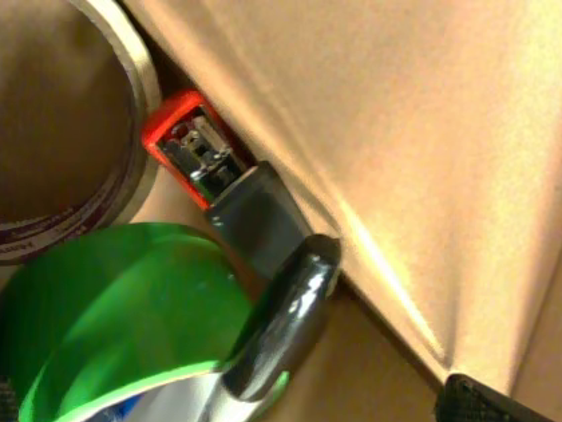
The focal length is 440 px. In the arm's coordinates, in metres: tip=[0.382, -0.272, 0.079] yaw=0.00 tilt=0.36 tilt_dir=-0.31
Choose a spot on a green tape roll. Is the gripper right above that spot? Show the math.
Green tape roll: at (121, 312)
Spot straight below the gripper: (203, 340)
Gap right in the picture ≈ -0.018 m
Gap up in the picture ≈ 0.004 m
Picture right, in the arm's axes = (cos(yaw), sin(yaw)) = (cos(0.00), sin(0.00)) = (1.000, 0.000)
Picture up, in the arm's axes = (-sin(yaw), cos(yaw)) = (0.000, 1.000)
Move = gap right * picture right + gap up * picture up = -0.018 * (1.000, 0.000) + 0.004 * (0.000, 1.000) = (-0.018, 0.004) m
Goal = tip + move = (0.382, -0.272) + (-0.018, 0.004) = (0.364, -0.268) m
Distance to move = sqrt((-0.018)^2 + 0.004^2) = 0.018 m
Lined up (within 0.02 m)? 0.018 < 0.02, so yes
